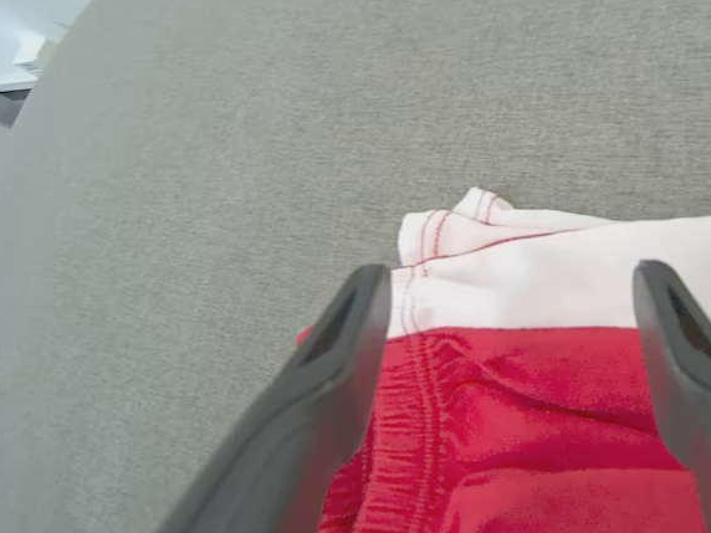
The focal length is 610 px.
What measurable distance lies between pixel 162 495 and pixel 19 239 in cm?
24.8

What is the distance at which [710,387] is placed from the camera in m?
0.070

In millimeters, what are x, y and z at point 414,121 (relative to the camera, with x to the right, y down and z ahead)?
(25, -63, 269)

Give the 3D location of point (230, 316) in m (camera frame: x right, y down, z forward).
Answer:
(-0.053, 0.022, 0.297)

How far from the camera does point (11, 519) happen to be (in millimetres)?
375

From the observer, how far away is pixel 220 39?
0.407 m

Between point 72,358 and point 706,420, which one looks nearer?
point 706,420

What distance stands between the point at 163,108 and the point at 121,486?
21.8 centimetres

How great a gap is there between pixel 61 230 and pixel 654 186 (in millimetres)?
365

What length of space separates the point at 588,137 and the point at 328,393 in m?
0.165

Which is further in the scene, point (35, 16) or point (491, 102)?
point (35, 16)

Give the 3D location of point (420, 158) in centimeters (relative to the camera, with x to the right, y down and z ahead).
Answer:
(2.7, -4.5, 25.8)

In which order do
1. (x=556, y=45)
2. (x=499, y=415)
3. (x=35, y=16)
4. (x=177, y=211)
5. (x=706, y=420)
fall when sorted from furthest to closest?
(x=35, y=16) → (x=177, y=211) → (x=556, y=45) → (x=499, y=415) → (x=706, y=420)

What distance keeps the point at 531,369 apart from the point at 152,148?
0.300 meters

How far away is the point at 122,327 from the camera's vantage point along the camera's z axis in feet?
1.140

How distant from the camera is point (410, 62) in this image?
28.6cm

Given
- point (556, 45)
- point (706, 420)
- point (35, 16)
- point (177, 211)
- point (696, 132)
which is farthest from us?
point (35, 16)

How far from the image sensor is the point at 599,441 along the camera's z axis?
0.146 m

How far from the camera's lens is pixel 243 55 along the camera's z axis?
1.247ft

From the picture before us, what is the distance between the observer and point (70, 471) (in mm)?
345

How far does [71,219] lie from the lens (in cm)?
42.7

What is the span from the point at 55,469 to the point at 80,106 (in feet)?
0.857

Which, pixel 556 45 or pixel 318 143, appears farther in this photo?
pixel 318 143
